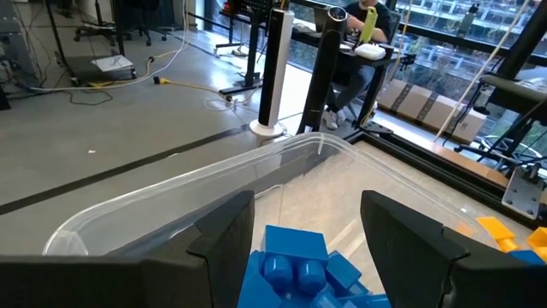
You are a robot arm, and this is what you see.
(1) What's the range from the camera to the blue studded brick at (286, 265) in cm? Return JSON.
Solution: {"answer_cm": 25.7}
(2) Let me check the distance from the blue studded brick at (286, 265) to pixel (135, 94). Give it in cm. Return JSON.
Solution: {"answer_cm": 280.2}
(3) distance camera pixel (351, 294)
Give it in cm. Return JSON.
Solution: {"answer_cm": 27.6}
